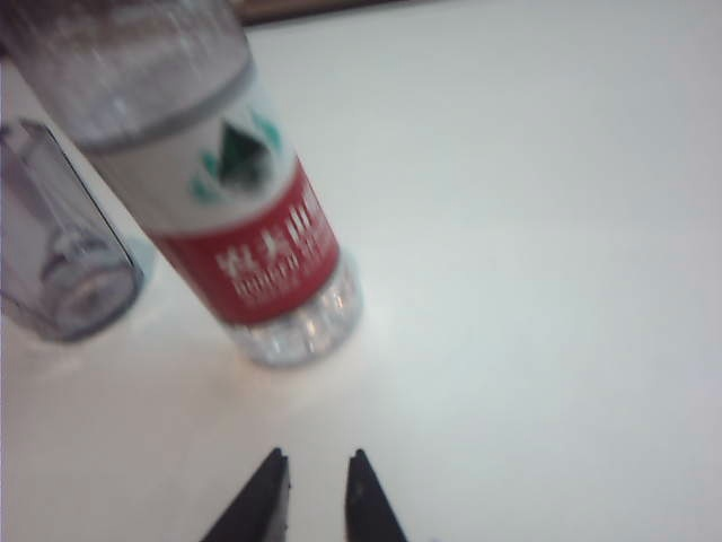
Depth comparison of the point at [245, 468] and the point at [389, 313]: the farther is the point at [389, 313].
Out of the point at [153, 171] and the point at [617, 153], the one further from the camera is the point at [617, 153].
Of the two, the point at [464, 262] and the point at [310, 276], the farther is the point at [464, 262].
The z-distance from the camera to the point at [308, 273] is 8 inches.
